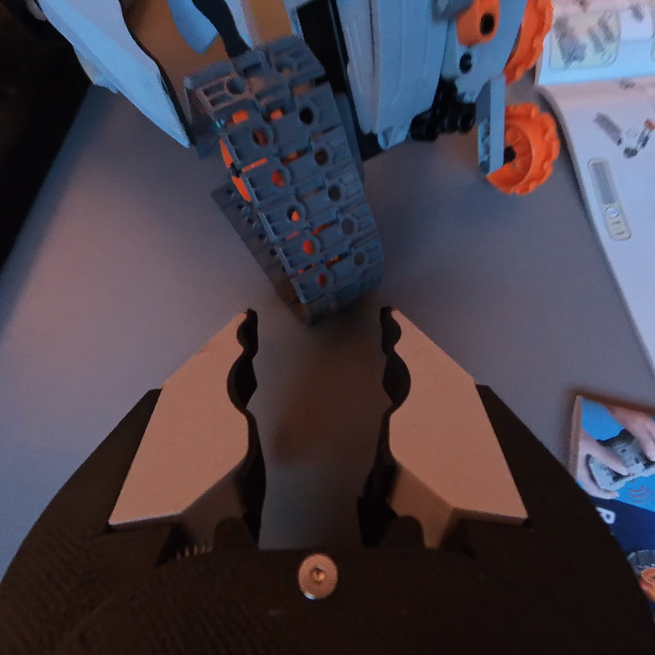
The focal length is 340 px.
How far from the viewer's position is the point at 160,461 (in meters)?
0.070

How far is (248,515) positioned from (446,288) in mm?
134

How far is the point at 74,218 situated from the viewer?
0.636 ft

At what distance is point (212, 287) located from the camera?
0.173m

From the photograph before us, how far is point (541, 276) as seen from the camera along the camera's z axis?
16.6cm

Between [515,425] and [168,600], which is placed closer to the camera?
[168,600]

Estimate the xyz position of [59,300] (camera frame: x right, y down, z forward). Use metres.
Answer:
(-0.138, -0.013, 0.174)

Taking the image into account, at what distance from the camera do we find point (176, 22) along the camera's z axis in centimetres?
18.2

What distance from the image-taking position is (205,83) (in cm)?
10.2

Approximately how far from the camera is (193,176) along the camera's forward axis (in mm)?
202

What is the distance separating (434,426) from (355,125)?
108 mm

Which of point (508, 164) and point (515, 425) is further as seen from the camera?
point (508, 164)

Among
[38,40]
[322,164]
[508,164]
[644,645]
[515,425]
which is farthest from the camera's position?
[38,40]

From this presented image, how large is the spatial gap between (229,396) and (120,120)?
0.750ft

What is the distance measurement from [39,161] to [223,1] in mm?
143

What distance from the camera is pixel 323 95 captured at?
10.8 cm

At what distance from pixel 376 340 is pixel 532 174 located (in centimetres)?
10.6

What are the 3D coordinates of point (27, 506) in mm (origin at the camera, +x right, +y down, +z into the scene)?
(-125, 75, 137)

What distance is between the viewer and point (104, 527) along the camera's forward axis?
0.059 m

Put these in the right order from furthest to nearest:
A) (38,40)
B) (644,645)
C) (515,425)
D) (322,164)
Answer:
(38,40)
(322,164)
(515,425)
(644,645)

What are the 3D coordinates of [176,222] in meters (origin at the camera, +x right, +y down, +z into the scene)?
(-0.084, -0.057, 0.190)

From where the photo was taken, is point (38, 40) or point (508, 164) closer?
point (508, 164)

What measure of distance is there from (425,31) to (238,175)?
74 mm
